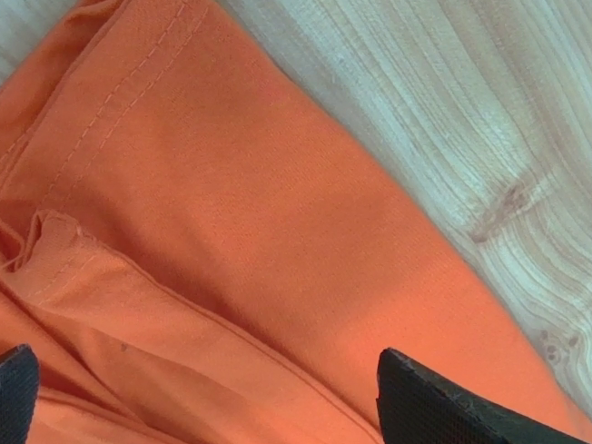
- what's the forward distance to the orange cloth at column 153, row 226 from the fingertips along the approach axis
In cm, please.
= 5.4
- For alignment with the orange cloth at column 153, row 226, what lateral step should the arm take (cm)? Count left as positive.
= 1.7
